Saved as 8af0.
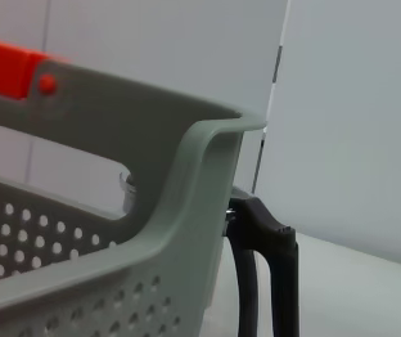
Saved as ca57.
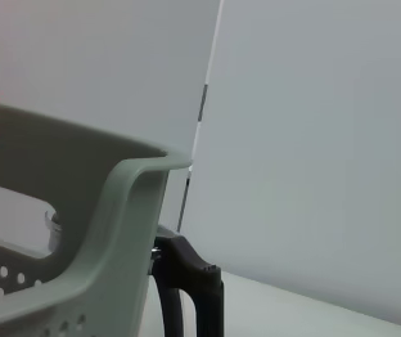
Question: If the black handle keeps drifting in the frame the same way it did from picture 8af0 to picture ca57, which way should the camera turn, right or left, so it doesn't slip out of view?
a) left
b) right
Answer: a

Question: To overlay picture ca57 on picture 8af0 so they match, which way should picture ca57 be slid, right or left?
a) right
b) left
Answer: a

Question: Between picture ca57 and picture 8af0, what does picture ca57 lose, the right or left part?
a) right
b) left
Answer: b

